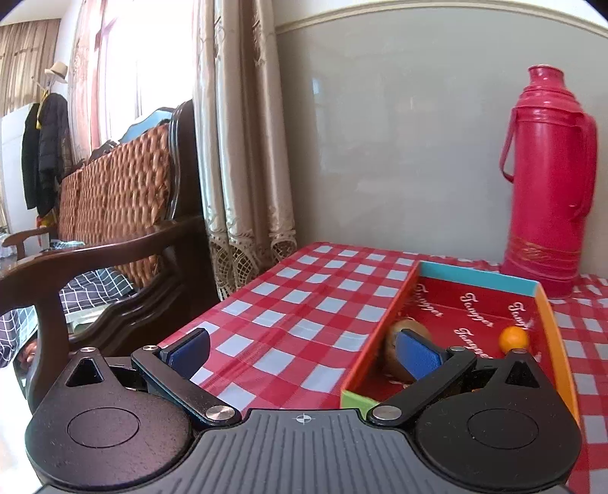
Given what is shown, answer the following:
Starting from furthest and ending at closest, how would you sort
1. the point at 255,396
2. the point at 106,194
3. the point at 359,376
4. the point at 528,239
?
1. the point at 106,194
2. the point at 528,239
3. the point at 255,396
4. the point at 359,376

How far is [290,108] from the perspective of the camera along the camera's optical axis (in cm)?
59.7

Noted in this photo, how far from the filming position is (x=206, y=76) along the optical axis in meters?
0.49

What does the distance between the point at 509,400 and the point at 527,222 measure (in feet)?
1.32

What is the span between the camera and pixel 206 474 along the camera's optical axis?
4.0 centimetres

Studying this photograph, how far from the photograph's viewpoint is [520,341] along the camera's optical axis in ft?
0.70

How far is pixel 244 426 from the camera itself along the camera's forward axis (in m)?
0.06

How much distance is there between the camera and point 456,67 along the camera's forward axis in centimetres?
39.0

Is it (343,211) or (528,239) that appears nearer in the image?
(528,239)

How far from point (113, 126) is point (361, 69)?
1.40m

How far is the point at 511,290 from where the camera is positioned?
279 millimetres

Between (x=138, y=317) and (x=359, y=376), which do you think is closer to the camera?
(x=359, y=376)

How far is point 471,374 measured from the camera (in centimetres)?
8.0

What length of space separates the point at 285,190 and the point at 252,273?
196mm

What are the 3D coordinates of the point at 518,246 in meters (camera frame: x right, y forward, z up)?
(0.338, 0.351, 0.026)

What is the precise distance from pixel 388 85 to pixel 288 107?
0.24m

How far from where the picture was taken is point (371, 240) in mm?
609

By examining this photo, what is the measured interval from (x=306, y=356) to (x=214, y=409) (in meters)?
0.22

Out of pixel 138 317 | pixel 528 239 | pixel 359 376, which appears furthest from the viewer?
pixel 138 317

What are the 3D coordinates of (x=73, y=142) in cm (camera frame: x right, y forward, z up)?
(-149.3, 125.8, 78.0)

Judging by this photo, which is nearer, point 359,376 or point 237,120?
point 359,376

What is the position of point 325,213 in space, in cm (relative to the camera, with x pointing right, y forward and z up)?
(5.0, 64.5, 11.3)

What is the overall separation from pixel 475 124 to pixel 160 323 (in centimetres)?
81.3
